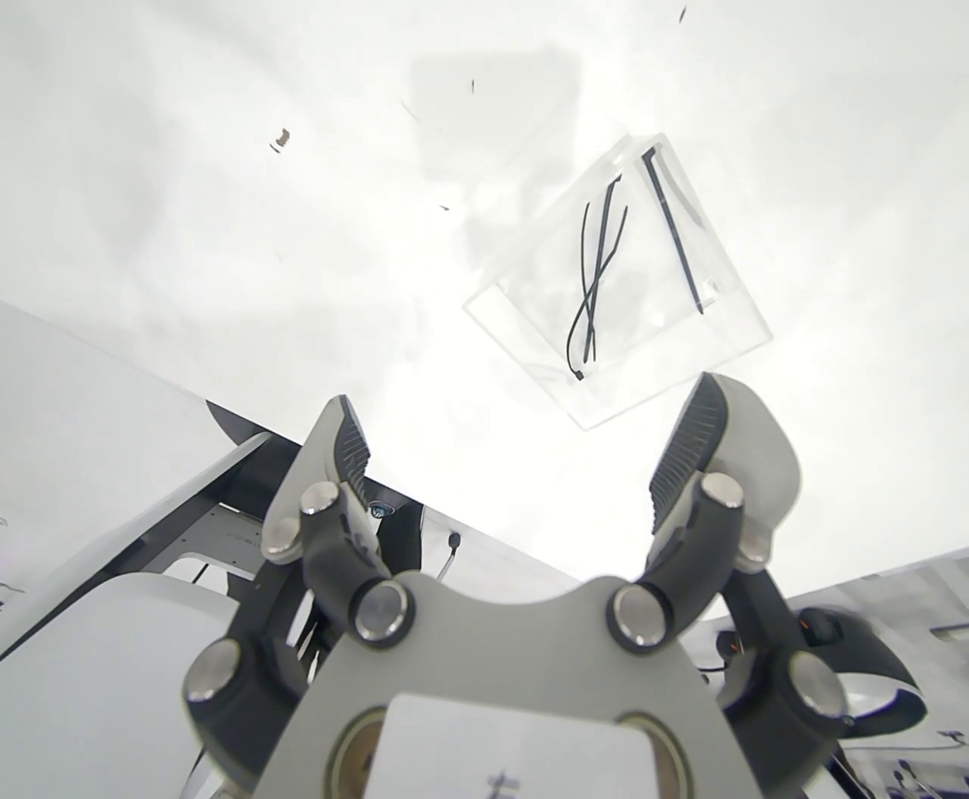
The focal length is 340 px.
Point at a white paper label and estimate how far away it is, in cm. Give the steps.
Location: (439, 747)
Opposite edges: (378, 746), (651, 746)
Size in the image = 651 - 378 = 273 px
Physical size: about 3.4 cm
Depth = focal length * physical size / size in the image = 340 * 3.4 / 273 = 4.2 cm
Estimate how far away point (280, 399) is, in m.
0.253
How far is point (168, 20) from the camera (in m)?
0.134
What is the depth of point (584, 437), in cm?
24.3
